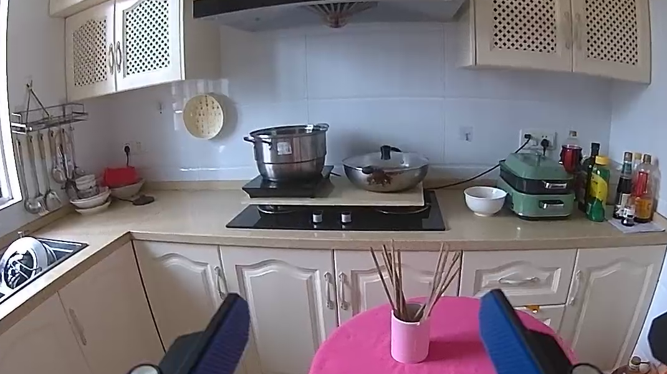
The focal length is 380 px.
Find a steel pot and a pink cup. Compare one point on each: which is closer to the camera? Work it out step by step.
Steel pot: pixel (288, 151), depth ~ 129.0 cm
Pink cup: pixel (409, 336), depth ~ 70.6 cm
Compare the depths: 70.6 < 129.0
Answer: pink cup
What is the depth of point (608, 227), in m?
1.13
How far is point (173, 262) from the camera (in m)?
1.26
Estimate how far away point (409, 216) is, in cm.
130.8
